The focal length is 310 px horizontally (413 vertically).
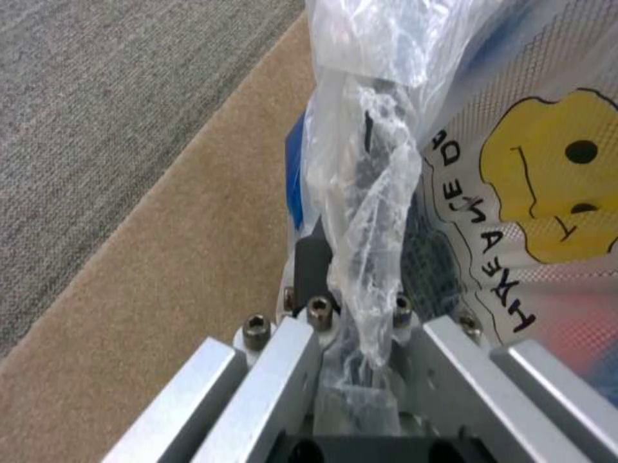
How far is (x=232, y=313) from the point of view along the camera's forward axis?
373 mm

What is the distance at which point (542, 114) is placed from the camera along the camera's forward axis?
17.5 cm

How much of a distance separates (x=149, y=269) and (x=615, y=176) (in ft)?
1.332

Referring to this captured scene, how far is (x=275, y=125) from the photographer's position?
0.463 metres

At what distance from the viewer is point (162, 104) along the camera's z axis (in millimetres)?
438

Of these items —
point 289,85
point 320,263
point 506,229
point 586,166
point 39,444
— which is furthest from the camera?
point 289,85

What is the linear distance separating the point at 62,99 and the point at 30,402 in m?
0.281

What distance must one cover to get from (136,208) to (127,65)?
174mm

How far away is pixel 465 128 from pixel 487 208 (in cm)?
5.1

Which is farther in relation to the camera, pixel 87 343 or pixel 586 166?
pixel 87 343

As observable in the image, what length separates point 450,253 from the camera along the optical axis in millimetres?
256

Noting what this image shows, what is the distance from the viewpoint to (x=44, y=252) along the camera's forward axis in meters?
0.351

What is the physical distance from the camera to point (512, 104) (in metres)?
0.180

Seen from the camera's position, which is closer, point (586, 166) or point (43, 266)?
point (586, 166)

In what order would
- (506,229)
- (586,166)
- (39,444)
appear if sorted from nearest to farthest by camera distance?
1. (586,166)
2. (506,229)
3. (39,444)

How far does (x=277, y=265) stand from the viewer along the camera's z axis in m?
0.401

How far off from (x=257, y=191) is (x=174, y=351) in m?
0.181

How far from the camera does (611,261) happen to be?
0.176 metres

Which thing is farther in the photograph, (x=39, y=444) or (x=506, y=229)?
(x=39, y=444)

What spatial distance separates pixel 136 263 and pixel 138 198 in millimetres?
67

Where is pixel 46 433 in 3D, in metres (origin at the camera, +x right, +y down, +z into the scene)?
(-0.254, 0.146, 0.302)

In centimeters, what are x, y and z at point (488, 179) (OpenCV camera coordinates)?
(12.5, -2.8, 21.5)

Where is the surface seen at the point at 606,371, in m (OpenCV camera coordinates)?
(0.168, 0.058, 0.174)
